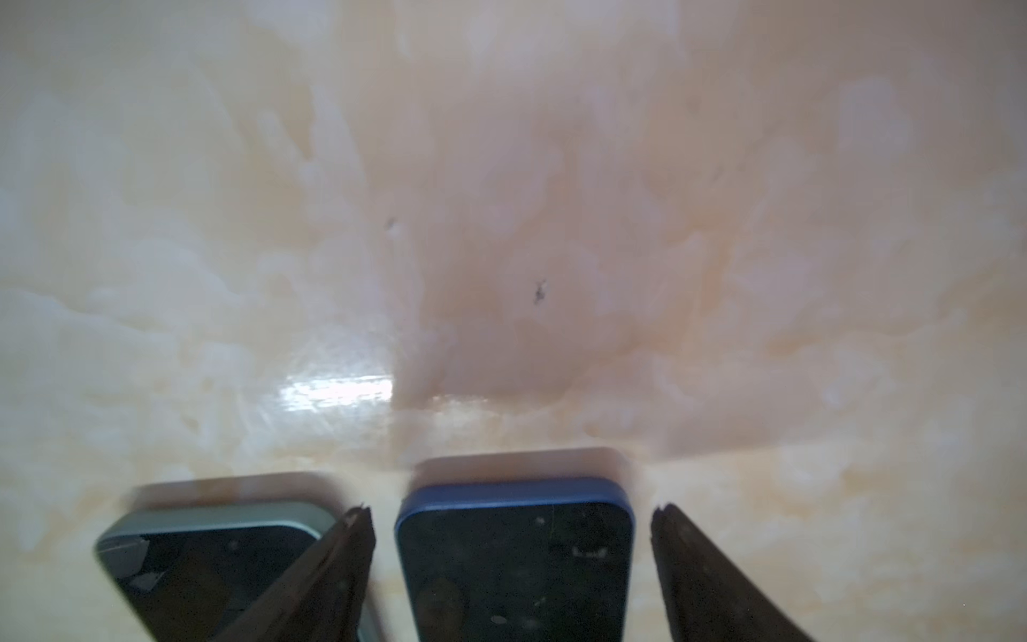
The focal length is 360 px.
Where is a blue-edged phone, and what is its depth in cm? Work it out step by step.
Location: (515, 553)
Endpoints: (400, 559), (630, 559)
Span in pixels = 630 − 400 = 230 px
Physical span ≈ 7.1 cm
Depth = focal length × physical span ÷ span in pixels = 360 × 7.1 ÷ 230 = 11.1 cm
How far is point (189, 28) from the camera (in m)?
0.07
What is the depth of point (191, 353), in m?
0.10
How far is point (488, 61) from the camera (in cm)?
7.5
